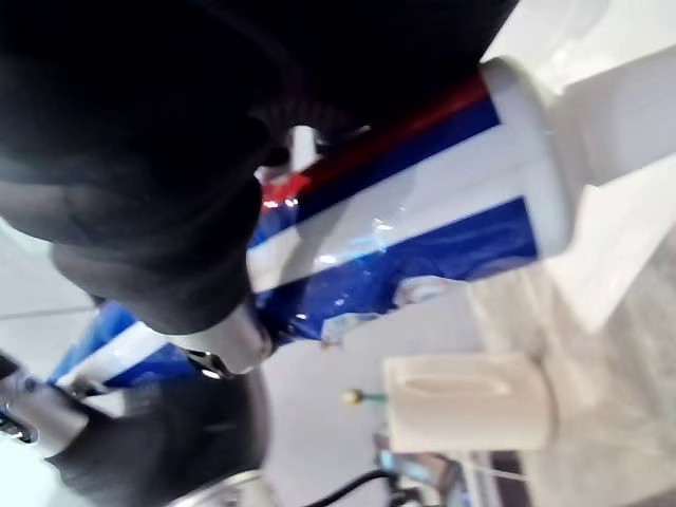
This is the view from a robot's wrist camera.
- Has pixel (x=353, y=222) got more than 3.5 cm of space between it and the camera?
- yep
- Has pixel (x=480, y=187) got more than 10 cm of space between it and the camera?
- nope
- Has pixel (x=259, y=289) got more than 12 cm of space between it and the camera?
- nope
